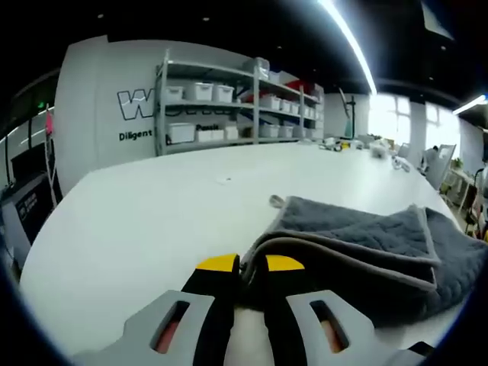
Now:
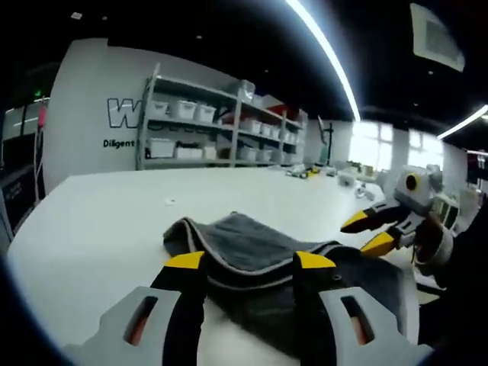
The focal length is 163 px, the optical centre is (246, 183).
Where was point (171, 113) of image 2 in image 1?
[187, 97]
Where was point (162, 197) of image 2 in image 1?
[211, 177]
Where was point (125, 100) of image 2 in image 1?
[136, 91]
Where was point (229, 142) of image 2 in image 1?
[250, 121]
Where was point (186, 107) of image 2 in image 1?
[203, 89]
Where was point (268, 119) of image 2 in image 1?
[287, 95]
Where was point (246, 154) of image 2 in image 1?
[268, 131]
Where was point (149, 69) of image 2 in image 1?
[158, 56]
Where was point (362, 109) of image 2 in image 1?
[378, 82]
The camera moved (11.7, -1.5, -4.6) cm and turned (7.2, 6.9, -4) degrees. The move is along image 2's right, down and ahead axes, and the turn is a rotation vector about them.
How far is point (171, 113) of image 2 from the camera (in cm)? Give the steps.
Same point in image 1: (187, 97)
Lens distortion: too large to triangulate
Depth ~ 196.1 cm
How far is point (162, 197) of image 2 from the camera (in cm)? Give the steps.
Same point in image 1: (211, 177)
Lens distortion: too large to triangulate
Depth ~ 44.7 cm
